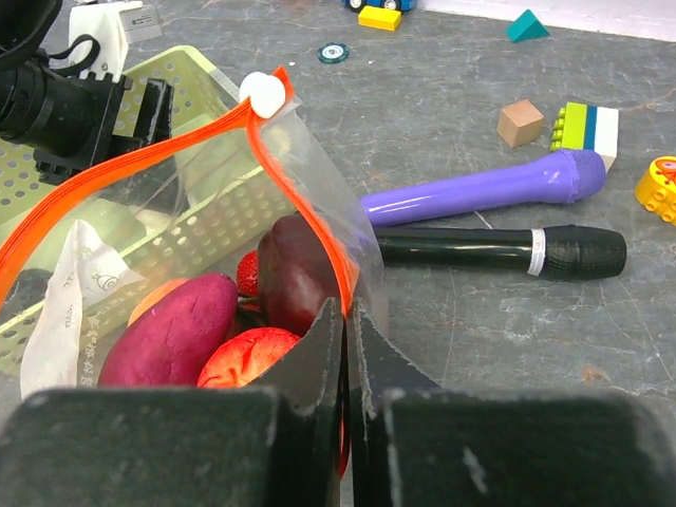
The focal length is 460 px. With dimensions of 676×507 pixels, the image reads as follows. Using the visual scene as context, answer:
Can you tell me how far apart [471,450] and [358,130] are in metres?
0.485

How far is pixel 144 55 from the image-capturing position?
609mm

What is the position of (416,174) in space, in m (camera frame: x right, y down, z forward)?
(0.078, -0.078, 0.452)

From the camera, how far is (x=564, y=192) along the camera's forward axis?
386 millimetres

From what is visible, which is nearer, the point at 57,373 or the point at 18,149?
the point at 57,373

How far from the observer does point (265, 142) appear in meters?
0.169

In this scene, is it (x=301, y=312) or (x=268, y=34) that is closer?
(x=301, y=312)

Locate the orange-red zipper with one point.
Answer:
(40, 216)

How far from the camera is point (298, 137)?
0.594 ft

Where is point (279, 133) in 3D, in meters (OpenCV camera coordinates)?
(-0.022, -0.046, 0.176)

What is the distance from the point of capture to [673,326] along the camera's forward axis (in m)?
0.345

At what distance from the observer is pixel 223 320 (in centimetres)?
22.0

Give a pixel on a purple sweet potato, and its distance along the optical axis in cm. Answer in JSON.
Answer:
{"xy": [169, 333], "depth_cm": 21.1}

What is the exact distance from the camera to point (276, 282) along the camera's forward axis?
241 millimetres

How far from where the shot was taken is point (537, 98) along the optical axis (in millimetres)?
492

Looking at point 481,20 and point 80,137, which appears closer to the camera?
point 80,137

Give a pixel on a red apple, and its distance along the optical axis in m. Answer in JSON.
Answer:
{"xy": [247, 358], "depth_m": 0.192}

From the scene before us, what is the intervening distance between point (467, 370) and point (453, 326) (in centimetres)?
3.6

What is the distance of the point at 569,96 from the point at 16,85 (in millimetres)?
499

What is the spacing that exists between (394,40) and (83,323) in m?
0.503
